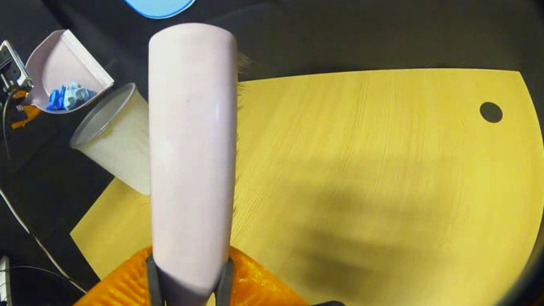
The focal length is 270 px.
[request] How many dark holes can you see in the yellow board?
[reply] just one
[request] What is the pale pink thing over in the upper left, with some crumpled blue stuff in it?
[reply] a dustpan
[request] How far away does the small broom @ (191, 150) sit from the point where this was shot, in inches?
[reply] The small broom @ (191, 150) sits about 3.6 in away.
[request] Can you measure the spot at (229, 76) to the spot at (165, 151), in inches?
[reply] About 1.5 in, straight-line.
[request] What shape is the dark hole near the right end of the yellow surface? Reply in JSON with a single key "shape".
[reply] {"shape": "round"}
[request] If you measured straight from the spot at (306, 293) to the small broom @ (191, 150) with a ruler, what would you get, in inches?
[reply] I get 12.7 in.
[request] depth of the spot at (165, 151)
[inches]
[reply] Roughly 3.5 in.
